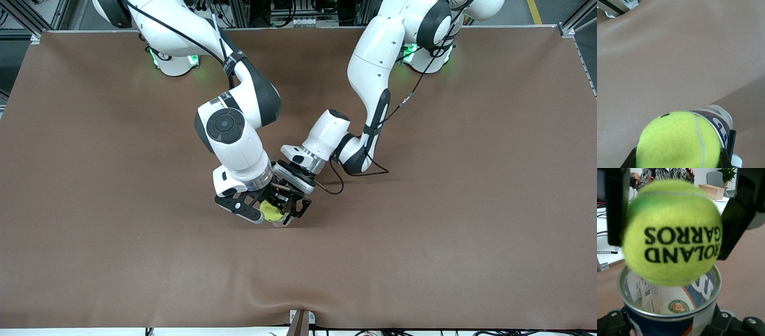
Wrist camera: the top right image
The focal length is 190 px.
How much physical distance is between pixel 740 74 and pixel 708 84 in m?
0.065

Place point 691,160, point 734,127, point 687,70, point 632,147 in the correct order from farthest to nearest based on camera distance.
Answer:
point 632,147
point 687,70
point 734,127
point 691,160

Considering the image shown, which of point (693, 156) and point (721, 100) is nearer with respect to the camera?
point (693, 156)

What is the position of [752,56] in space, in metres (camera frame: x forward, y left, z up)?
(0.353, -0.136, 0.052)

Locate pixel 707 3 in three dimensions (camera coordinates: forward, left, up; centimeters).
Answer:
(37.5, -5.4, 16.1)

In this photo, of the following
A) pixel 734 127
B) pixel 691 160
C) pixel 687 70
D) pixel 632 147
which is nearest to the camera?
pixel 691 160

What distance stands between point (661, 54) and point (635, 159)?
0.939 ft

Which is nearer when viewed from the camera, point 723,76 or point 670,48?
point 723,76

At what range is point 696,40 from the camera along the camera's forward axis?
0.381 metres

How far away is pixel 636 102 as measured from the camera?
1.354 ft

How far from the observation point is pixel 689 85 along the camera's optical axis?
383 mm

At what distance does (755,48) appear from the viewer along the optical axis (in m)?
0.352

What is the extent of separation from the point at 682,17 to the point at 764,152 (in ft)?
1.022

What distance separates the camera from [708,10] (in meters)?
0.375

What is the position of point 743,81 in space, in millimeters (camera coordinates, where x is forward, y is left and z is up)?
(357, -121, 4)

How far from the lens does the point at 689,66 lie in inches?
15.09

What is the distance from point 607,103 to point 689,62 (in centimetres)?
20.6

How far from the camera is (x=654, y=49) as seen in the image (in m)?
0.402

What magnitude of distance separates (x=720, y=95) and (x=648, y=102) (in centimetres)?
15.2

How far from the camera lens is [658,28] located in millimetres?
400

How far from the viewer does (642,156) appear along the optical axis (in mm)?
130

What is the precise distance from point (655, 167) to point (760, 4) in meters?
0.349

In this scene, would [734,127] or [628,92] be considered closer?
[734,127]
